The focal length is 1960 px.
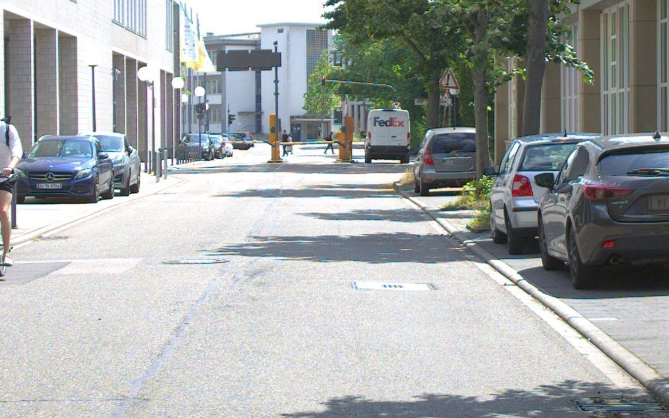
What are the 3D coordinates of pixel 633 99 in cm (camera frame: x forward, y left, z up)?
(4304, -658, 238)

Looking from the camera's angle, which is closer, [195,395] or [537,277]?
[195,395]

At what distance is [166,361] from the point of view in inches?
515

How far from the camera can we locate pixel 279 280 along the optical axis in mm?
20068

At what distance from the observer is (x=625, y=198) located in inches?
709

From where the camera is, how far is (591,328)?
15.2 meters

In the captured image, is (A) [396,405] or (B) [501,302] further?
(B) [501,302]

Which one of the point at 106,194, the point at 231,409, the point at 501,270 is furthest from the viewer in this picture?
the point at 106,194

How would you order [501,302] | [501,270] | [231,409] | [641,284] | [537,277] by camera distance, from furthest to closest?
1. [501,270]
2. [537,277]
3. [641,284]
4. [501,302]
5. [231,409]

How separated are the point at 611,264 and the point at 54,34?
46148 mm

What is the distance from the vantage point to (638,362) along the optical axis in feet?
42.9

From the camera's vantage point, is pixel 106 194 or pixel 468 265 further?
pixel 106 194

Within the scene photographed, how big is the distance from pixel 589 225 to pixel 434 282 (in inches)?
73.8

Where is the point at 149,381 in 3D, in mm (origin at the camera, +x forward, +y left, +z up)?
(12079, 1141, -1054)

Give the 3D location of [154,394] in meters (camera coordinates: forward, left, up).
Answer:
(11.40, 1.05, -1.07)

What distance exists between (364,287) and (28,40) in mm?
39528

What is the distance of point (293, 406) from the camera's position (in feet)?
36.1

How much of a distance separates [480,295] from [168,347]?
5.41m

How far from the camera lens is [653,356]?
13403mm

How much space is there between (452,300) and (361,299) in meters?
0.83

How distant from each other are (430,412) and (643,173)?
8.03m

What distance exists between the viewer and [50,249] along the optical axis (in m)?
26.6

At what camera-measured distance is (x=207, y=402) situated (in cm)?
1120
